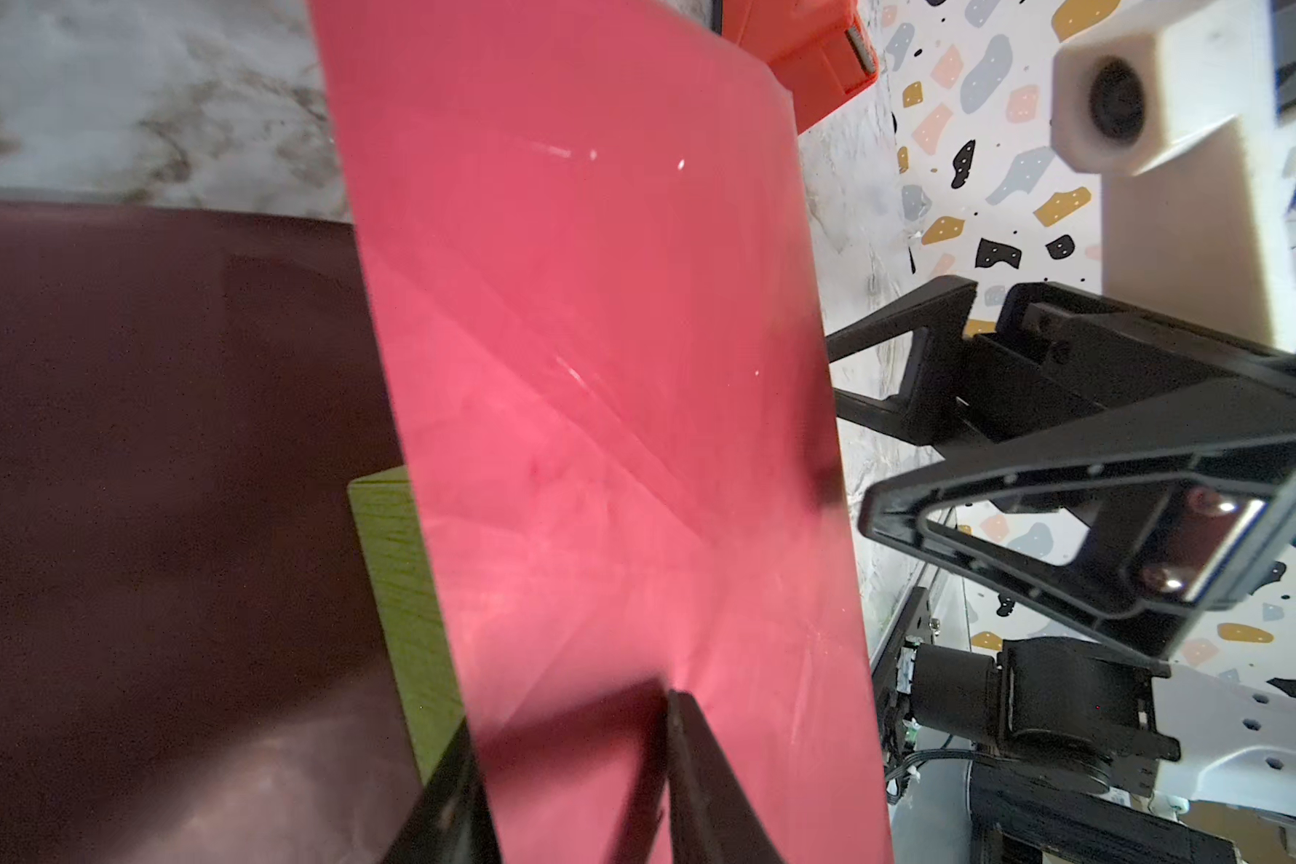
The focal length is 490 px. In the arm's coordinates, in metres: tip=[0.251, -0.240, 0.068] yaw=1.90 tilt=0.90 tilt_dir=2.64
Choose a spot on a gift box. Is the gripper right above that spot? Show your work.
Gift box: pixel (391, 595)
Where the gripper would land: (583, 735)
Offset right in the picture ≈ -0.015 m
Offset up in the picture ≈ 0.020 m
Picture right, in the arm's axes = (cos(yaw), sin(yaw)) = (cos(1.90), sin(1.90)) = (-0.323, 0.946)
Picture up, in the arm's axes = (-sin(yaw), cos(yaw)) = (-0.946, -0.323)
Move = offset right * picture right + offset up * picture up = -0.015 * (-0.323, 0.946) + 0.020 * (-0.946, -0.323) = (-0.014, -0.021) m
Target = tip + move = (0.251, -0.240) + (-0.014, -0.021) = (0.237, -0.261) m
Distance to move = sqrt((-0.014)^2 + (-0.021)^2) = 0.025 m
Lined up (within 0.02 m)? 0.025 >= 0.02, so no
